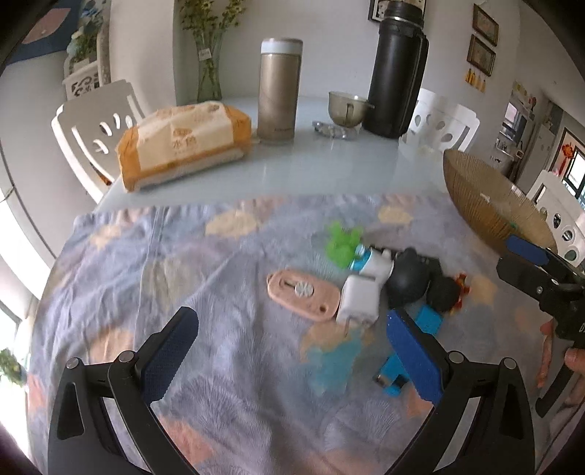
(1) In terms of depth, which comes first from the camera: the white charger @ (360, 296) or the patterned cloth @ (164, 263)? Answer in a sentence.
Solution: The white charger is closest.
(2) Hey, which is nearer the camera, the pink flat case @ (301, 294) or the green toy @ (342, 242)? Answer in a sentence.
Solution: The nearer one is the pink flat case.
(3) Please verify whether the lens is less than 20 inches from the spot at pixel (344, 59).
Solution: no
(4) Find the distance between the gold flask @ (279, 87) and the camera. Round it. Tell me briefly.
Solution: 12 inches or so.
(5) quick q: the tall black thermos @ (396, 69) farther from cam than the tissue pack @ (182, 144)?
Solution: yes
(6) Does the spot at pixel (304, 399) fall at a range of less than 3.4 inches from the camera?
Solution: no
